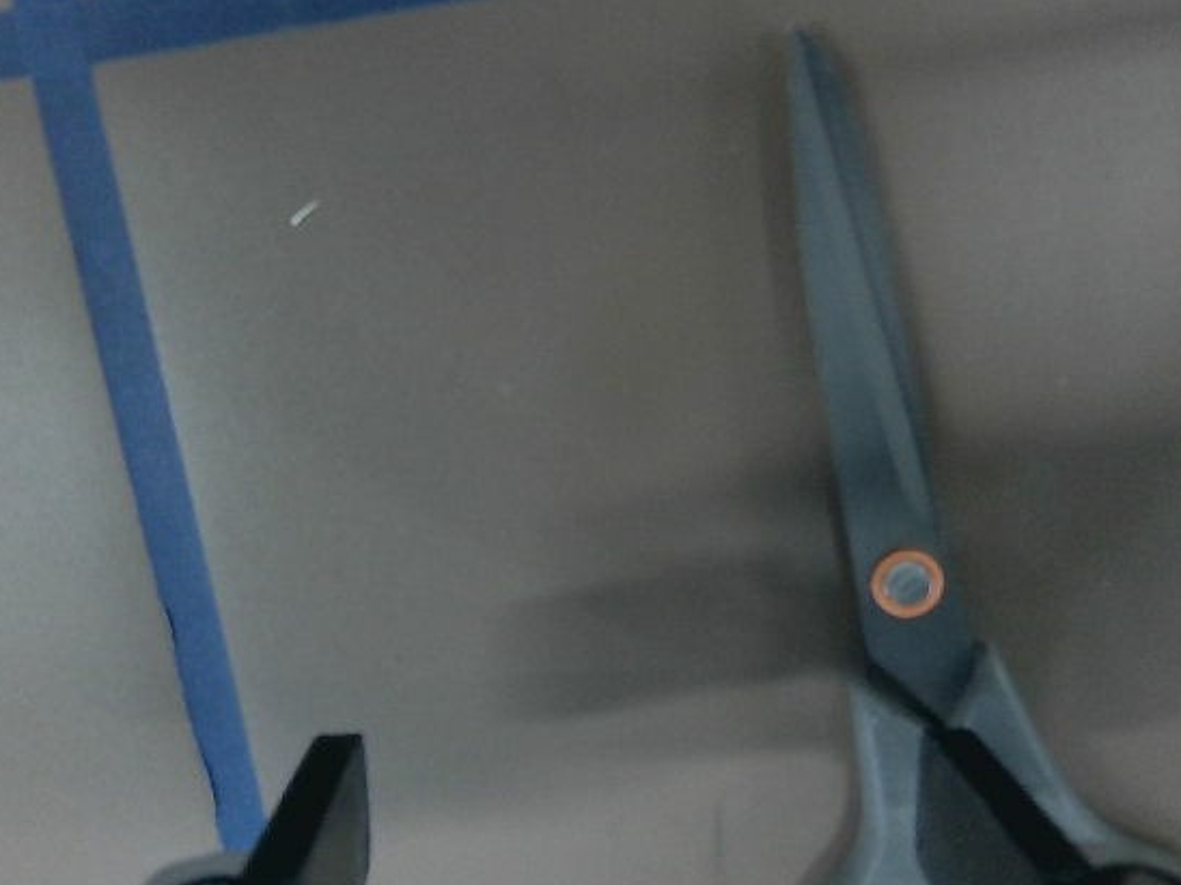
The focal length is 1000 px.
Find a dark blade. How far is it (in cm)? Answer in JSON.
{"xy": [925, 651], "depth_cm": 15.8}
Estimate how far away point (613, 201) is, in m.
0.15
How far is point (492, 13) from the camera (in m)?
0.15
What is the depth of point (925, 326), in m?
0.15
